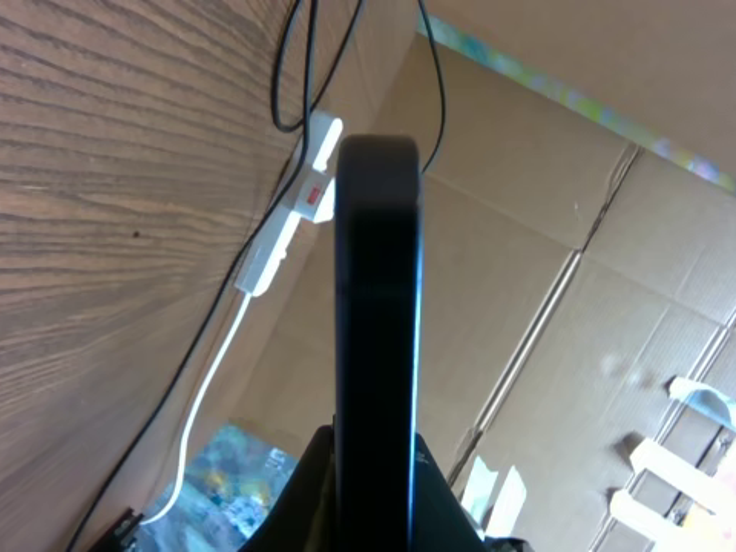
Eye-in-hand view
Give the depth of point (x=373, y=129) relative to the camera. Tell me briefly.
Estimated at 35.4 inches.
Going by depth from the camera, is point (x=212, y=200) the nearer one relative to point (x=348, y=25)?
Yes.
distance camera point (x=598, y=121)
Tell me briefly.
Maybe 34.2 inches.
Point (x=348, y=25) from point (x=17, y=207), distance? Tell me briefly.
About 14.9 inches apart.
Point (x=17, y=207) is how far from the camera? Tell me briefly.
Close to 7.4 inches.
which one is more distant point (x=695, y=290) or point (x=80, y=192)
Answer in a sentence.
My answer is point (x=695, y=290).
How far is point (x=80, y=192) to point (x=695, y=290)? Tell me briefly.
Close to 38.8 inches.
